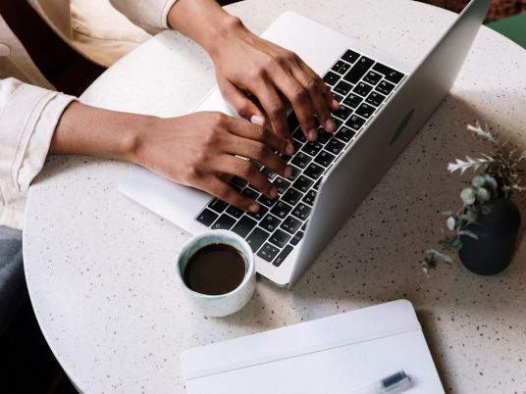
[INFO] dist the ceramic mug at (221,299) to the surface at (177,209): 0.145m
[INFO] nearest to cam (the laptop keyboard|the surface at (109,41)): the laptop keyboard
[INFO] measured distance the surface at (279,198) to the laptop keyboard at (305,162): 0.059m
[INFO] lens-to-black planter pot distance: 0.871m
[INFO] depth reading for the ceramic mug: 0.870m
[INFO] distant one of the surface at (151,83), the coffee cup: the surface at (151,83)
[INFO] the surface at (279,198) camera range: 0.970m
